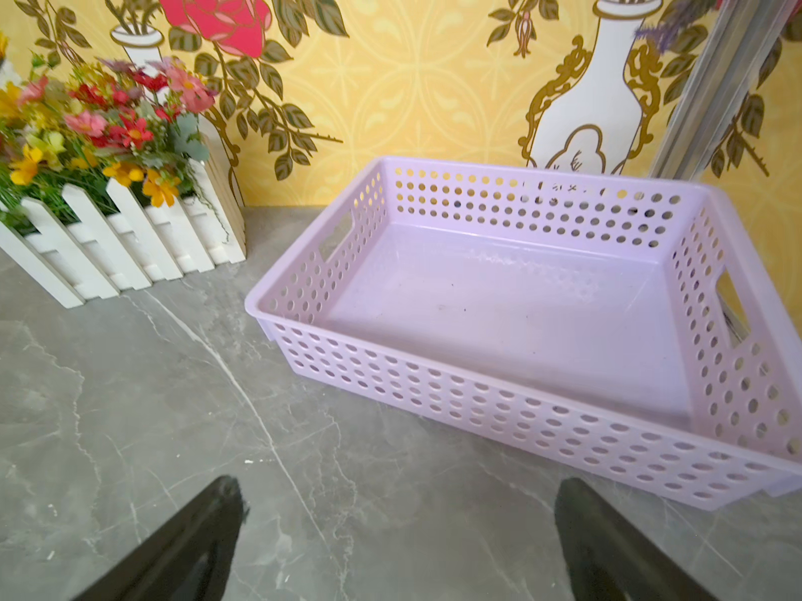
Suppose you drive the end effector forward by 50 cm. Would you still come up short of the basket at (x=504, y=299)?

nope

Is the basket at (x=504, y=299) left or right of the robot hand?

right

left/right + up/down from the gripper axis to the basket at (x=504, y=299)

11.4 cm right, 6.8 cm down

